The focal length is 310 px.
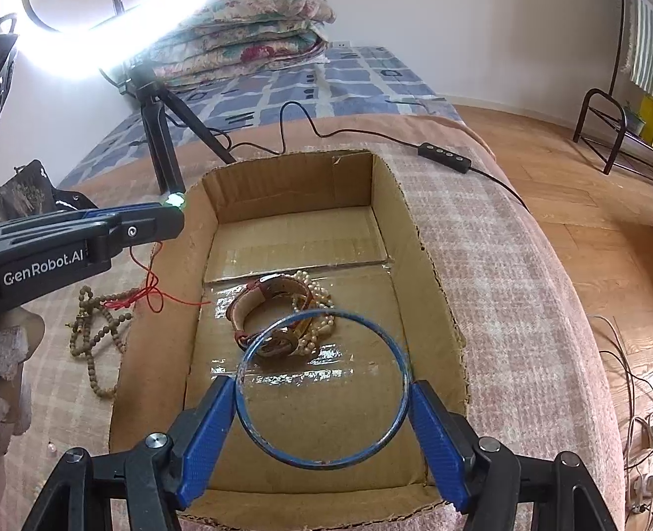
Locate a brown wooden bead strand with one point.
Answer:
[94,332]

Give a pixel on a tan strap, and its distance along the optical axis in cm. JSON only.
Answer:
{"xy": [247, 303], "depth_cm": 21.3}

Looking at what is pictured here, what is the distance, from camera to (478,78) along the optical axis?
126.3 cm

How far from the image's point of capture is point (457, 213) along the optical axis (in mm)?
283

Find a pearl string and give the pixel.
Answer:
(316, 298)

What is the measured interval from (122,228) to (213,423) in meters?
0.091

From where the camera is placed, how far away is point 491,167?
14.23 inches

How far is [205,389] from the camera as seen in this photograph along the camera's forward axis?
0.183 metres

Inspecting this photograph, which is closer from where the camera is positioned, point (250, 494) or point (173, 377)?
point (250, 494)

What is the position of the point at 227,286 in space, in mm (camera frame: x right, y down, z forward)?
(-81, 16, 240)

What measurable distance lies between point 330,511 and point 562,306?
0.775ft

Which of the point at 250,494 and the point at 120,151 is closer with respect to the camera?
the point at 250,494

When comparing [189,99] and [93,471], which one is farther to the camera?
[189,99]

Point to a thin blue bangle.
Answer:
[403, 367]

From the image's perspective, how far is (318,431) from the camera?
0.160m

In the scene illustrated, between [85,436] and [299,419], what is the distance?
18.8 centimetres

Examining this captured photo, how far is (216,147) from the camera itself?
347 mm

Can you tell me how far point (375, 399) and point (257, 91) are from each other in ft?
2.653

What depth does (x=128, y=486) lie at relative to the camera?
44 mm

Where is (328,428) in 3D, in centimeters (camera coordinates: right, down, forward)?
(0.2, 9.6, 16.1)

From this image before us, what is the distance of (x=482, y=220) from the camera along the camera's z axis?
27.5 centimetres
